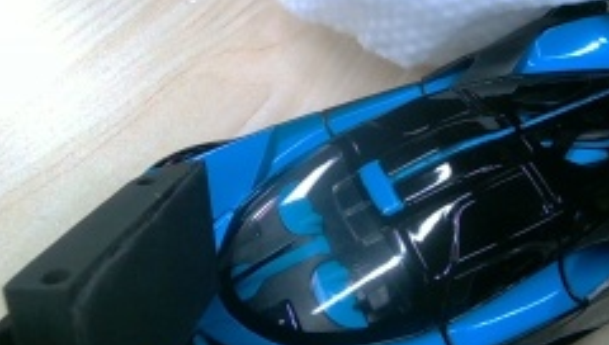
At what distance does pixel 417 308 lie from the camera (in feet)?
0.30

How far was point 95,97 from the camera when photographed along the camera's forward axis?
0.541 ft

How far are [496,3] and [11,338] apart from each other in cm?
10.9

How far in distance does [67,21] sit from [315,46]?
0.08 metres

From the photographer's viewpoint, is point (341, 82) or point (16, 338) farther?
point (341, 82)

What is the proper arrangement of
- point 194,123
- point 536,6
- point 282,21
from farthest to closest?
point 282,21, point 194,123, point 536,6

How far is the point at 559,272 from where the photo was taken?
92 millimetres

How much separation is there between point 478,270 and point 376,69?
0.276 feet

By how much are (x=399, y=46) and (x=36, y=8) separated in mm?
124

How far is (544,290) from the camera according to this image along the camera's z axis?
91 millimetres

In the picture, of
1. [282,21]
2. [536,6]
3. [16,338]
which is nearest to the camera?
[16,338]

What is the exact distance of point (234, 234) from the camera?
107 mm

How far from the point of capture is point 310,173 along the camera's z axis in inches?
4.23

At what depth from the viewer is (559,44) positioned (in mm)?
120

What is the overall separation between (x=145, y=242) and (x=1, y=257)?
0.08m

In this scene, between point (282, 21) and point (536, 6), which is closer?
point (536, 6)

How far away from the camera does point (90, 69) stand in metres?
0.17

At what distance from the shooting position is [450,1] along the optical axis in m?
0.12

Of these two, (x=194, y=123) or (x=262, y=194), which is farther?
(x=194, y=123)

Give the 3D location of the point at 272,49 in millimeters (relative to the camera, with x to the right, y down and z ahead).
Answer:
(-9, -37, 169)

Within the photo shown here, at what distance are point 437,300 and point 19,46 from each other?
15.3cm

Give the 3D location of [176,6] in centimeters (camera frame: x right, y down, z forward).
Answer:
(-4.1, -5.4, 18.6)

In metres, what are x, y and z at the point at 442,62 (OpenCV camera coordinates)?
(0.036, -0.028, 0.137)
